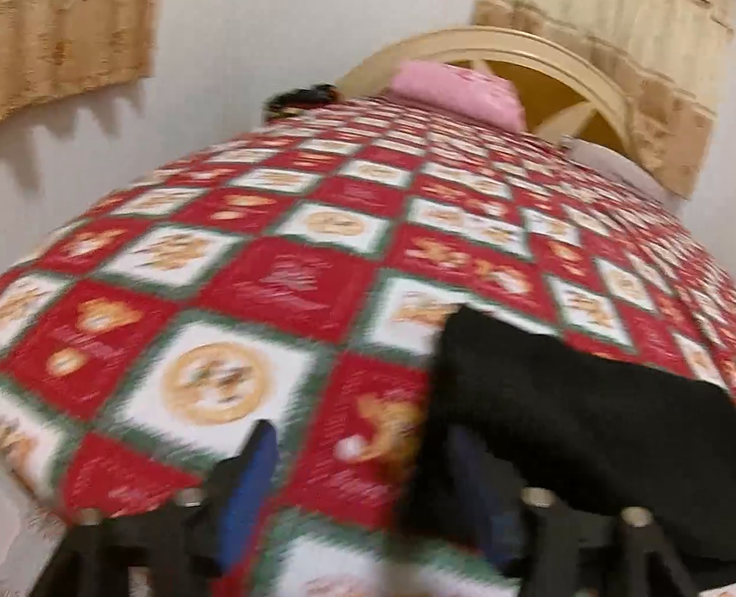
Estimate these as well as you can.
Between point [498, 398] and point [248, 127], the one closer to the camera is point [498, 398].
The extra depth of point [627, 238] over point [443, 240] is 18 cm.
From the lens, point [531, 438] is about 14 cm away.
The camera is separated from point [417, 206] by 39 cm.
